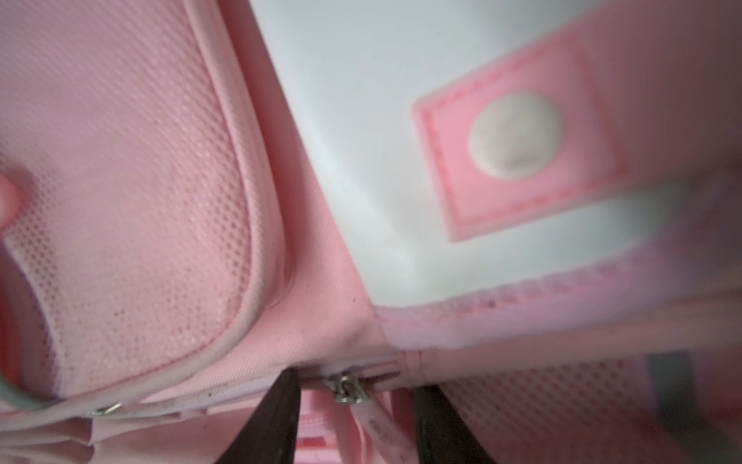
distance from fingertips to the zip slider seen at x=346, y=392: 1.2cm
